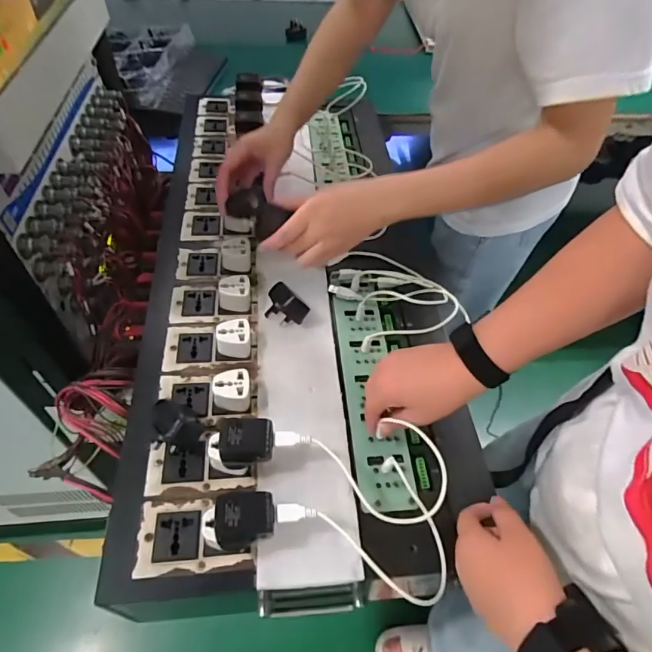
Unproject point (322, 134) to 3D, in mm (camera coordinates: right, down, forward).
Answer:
(-6, -356, 844)

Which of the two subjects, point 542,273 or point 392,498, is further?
point 392,498

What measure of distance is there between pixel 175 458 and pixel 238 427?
3.30 inches

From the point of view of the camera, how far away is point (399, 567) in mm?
424

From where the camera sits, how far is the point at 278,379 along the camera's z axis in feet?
1.72

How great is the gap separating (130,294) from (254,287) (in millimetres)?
200

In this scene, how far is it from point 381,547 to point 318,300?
11.83 inches

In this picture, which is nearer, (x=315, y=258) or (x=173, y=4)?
(x=315, y=258)

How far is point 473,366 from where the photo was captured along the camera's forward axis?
40.9 centimetres

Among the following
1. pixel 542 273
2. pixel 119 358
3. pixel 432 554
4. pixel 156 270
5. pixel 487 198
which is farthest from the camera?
pixel 156 270

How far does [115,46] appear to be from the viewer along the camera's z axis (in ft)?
3.63

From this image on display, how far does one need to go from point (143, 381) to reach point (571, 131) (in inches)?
21.96

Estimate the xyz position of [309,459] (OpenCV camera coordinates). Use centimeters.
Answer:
(-1.6, 13.6, 46.1)

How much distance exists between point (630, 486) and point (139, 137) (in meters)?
0.93

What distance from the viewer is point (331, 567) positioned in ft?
1.33

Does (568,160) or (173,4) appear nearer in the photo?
(568,160)

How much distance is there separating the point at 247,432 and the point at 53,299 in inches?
15.98

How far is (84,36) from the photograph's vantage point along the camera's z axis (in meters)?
0.75

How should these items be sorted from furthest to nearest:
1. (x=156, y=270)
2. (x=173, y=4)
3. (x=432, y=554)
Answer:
(x=173, y=4)
(x=156, y=270)
(x=432, y=554)

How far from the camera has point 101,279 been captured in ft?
2.15

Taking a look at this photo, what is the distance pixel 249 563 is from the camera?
409mm

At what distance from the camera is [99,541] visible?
109.9cm

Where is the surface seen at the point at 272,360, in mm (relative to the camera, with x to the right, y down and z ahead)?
(-63, 41, 537)
